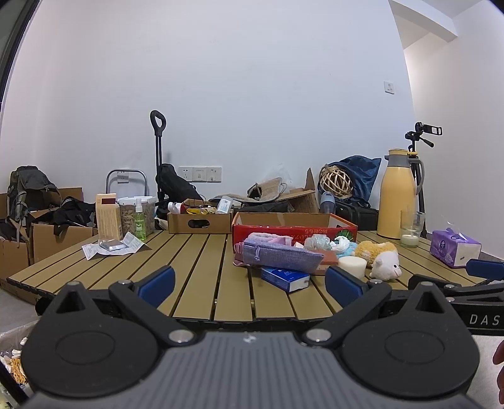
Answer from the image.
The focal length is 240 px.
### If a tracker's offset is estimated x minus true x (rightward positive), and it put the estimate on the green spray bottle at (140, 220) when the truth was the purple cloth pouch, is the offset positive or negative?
negative

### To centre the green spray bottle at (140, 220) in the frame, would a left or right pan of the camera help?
left

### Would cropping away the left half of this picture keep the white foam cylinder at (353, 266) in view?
yes

